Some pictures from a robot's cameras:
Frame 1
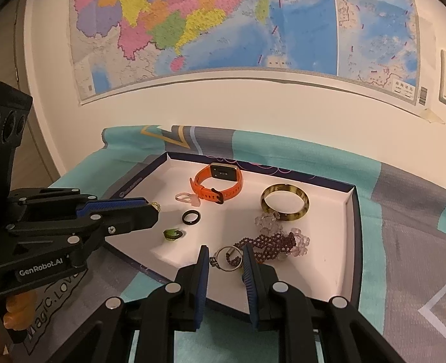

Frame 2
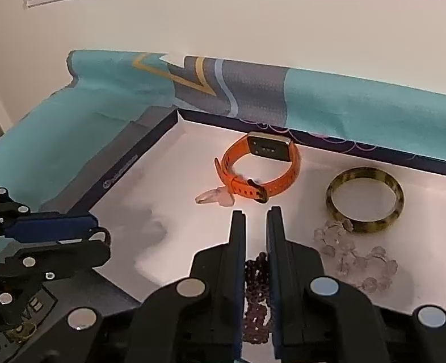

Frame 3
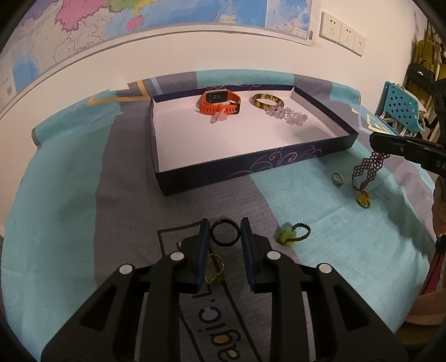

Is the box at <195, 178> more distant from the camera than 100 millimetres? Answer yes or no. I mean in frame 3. Yes
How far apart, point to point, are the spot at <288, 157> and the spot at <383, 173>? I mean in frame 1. About 162 millimetres
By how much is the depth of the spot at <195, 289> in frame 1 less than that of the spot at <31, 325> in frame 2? 161 millimetres
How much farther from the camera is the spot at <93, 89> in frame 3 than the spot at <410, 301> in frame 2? 55 millimetres
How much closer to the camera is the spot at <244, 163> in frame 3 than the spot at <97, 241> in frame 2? 28 millimetres
